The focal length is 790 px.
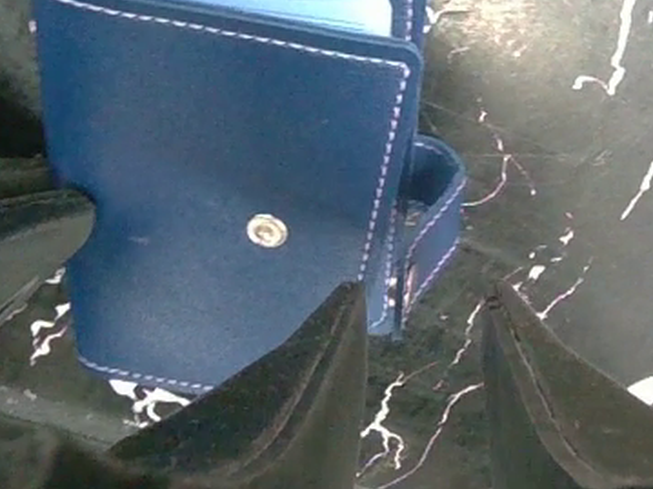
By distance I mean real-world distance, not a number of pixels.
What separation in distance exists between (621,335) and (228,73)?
0.146m

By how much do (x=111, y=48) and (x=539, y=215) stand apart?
11.2cm

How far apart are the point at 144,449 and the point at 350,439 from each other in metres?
0.059

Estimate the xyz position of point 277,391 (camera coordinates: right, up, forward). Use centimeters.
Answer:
(-0.5, -1.7, 9.4)

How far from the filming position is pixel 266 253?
0.598 ft

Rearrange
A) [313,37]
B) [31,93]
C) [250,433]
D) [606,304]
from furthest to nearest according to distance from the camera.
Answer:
1. [606,304]
2. [31,93]
3. [313,37]
4. [250,433]

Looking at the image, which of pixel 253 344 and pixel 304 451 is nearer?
pixel 304 451

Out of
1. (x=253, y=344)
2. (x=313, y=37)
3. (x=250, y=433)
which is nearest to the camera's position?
(x=250, y=433)

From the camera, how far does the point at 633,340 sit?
233 millimetres

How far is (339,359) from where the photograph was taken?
113 millimetres

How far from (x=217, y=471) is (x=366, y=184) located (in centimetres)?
10.9

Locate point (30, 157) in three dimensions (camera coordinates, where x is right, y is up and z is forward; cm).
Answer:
(-6.6, 2.0, 18.7)

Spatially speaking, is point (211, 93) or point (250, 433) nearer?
point (250, 433)

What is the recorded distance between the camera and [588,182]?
0.195 meters

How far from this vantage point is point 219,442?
0.078 metres

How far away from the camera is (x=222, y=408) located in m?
0.090

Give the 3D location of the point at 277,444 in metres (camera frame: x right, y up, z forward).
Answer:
(-0.004, -0.019, 0.078)

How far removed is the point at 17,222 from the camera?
16.4cm

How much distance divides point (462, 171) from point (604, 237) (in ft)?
0.164

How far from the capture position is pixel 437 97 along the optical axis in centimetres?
17.9

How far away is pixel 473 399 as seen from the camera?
24.6 cm

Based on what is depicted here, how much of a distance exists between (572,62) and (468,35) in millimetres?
26
